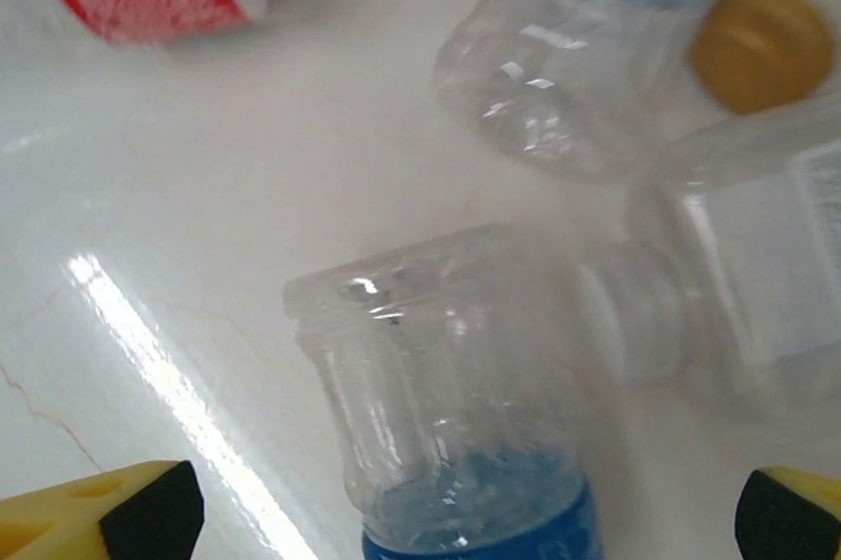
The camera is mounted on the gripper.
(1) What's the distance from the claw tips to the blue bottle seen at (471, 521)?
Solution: 2.0 in
